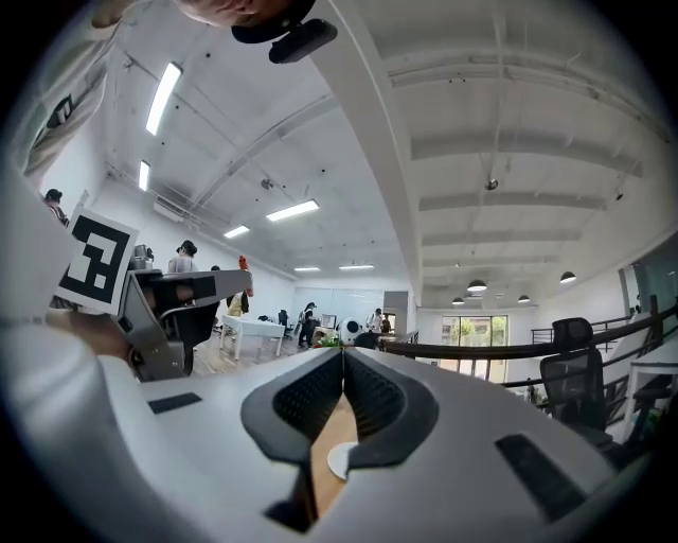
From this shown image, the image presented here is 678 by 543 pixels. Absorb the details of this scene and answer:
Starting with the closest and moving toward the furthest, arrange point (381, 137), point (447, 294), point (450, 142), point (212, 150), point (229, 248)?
point (381, 137) < point (450, 142) < point (212, 150) < point (229, 248) < point (447, 294)

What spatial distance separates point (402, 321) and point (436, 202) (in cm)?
409.9

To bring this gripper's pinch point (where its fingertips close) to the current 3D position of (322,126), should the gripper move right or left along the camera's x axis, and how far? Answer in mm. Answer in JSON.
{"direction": "left", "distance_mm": 289}

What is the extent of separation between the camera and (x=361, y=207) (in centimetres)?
366.4

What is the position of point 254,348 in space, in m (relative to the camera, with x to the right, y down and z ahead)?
(-2.417, 2.174, 3.847)

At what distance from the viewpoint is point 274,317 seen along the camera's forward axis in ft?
20.620

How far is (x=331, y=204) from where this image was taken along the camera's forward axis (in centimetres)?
368.9

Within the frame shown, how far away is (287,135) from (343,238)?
139.59 inches

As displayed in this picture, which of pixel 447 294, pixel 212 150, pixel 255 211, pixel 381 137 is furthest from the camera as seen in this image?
pixel 447 294

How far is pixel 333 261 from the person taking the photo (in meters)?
7.131

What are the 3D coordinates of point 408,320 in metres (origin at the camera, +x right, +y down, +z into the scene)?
(2.354, 1.825, 5.339)

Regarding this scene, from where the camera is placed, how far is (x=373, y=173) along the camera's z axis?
3.469ft

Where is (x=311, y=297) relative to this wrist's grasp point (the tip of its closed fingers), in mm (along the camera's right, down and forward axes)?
(-1272, 1119, 6512)

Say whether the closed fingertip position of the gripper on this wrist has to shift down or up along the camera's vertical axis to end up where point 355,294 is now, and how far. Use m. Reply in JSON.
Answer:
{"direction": "down", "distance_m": 0.912}

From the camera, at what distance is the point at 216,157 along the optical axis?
2.189 m

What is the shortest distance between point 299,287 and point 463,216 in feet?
21.157

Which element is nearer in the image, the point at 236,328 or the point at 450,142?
the point at 450,142

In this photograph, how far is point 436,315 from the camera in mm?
6748

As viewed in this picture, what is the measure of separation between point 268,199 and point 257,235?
242.0cm

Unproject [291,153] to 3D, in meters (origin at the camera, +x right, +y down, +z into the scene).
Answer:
(-0.892, -2.057, 2.402)

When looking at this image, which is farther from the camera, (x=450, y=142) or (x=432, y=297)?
(x=432, y=297)

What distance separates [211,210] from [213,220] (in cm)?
34.5

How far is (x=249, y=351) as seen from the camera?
341.0cm

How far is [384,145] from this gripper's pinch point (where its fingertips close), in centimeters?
114.9

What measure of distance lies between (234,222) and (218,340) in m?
3.782

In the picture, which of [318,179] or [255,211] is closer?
[318,179]

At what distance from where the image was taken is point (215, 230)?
458.3cm
